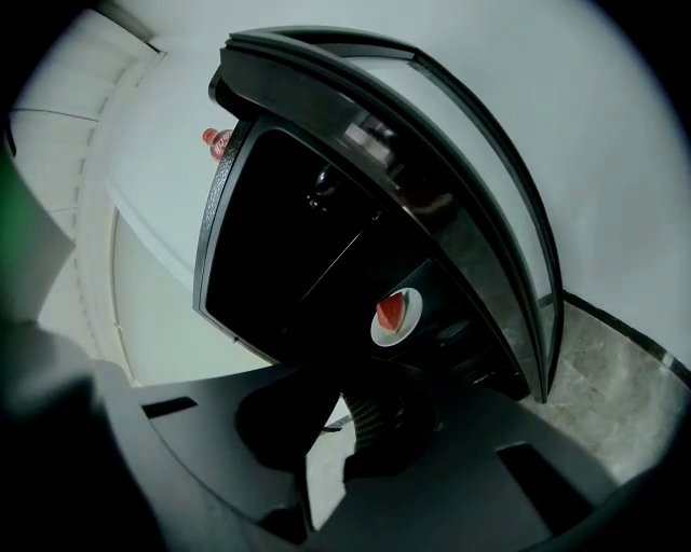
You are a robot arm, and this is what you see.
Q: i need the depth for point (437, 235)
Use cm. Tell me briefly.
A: About 10.2 centimeters from the camera.
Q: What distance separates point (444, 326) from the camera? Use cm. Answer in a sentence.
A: It's about 58.6 centimeters away.
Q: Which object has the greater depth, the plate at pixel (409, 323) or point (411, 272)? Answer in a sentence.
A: Point (411, 272) sits farther back.
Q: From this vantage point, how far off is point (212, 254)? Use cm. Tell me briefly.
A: Somewhere near 19.0 centimeters.
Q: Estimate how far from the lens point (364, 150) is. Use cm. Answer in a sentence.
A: I'd estimate 8.0 centimeters.
